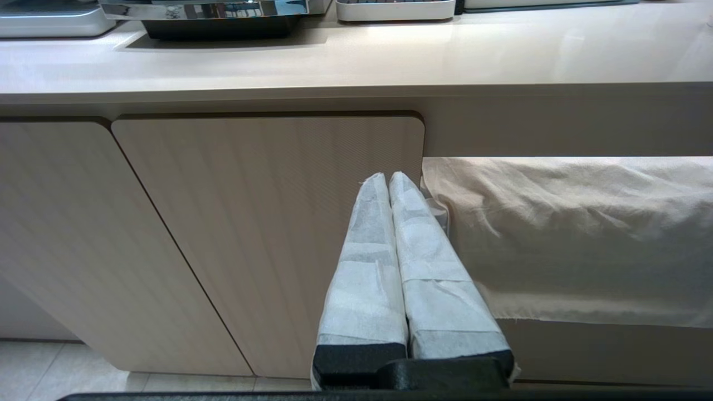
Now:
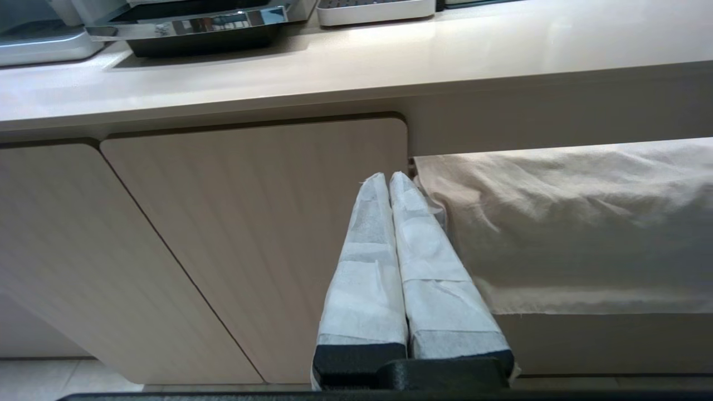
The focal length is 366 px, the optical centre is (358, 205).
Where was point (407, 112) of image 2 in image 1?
[425, 112]
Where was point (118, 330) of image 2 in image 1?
[109, 315]
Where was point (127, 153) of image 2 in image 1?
[136, 135]
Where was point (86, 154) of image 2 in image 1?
[96, 133]
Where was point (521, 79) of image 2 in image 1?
[539, 87]
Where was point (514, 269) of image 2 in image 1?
[511, 275]
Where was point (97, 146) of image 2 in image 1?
[108, 125]
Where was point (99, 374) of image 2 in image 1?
[84, 359]
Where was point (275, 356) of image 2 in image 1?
[267, 349]
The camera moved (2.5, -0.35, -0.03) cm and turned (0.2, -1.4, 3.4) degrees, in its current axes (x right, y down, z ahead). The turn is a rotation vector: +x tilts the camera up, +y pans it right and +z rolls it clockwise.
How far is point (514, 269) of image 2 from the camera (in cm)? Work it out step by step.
Same point in image 1: (511, 275)
Lens distortion: small
With the camera's turn undone = (511, 275) rotated by (-0.2, 1.4, -3.4) degrees = (526, 268)
Shift in x = 526 - 514 = 12 px
Pixels from centre = 526 - 358 = 168 px
Depth = (focal length × move right - pixels from centre × move ahead) / shift = (366 × 2.5 - 168 × (-0.03)) / 12 = (915 - (-5.04)) / 12 = 920.04 / 12 = 76.7 cm
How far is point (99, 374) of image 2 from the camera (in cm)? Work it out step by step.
Same point in image 1: (84, 359)
Lens distortion: small
With the camera's turn undone = (84, 359) rotated by (-0.2, 1.4, -3.4) degrees = (107, 373)
Shift in x = 107 - 99 = 8 px, too small to triangulate
Depth ≈ 120.0 cm
